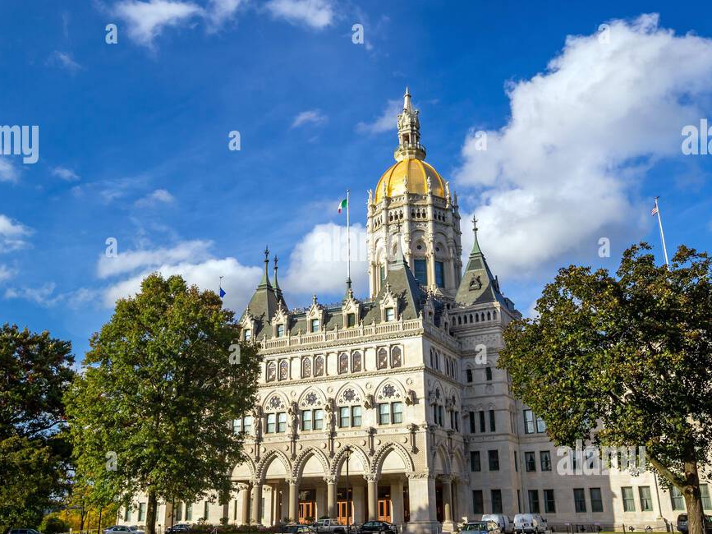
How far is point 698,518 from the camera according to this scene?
2942cm

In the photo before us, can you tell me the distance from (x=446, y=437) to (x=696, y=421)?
116ft

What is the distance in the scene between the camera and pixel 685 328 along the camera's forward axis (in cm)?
2952

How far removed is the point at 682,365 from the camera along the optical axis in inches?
1116

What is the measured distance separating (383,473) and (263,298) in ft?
80.5

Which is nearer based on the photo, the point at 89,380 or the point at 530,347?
the point at 530,347

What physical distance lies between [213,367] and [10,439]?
442 inches

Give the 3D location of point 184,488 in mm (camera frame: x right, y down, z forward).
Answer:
(-9283, 11994, 38183)

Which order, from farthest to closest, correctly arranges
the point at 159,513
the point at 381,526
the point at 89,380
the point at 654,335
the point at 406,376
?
the point at 159,513 → the point at 406,376 → the point at 381,526 → the point at 89,380 → the point at 654,335

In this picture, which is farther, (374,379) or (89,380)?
(374,379)

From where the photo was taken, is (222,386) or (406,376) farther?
(406,376)

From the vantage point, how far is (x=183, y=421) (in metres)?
38.0

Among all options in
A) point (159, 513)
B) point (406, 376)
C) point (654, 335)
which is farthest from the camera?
point (159, 513)

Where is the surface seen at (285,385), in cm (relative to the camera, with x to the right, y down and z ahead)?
(-690, 1164, 6923)

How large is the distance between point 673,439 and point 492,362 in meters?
43.6

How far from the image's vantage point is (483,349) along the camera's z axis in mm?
71925

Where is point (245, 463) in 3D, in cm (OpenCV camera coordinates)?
(-1060, 1898, 6803)

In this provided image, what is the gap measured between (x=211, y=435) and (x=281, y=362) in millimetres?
29254

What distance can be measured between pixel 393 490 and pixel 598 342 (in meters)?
37.6

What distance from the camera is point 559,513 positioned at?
67834 mm

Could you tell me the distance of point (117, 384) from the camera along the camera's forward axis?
3926cm

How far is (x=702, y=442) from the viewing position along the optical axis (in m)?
29.9

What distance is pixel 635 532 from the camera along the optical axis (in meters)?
58.7
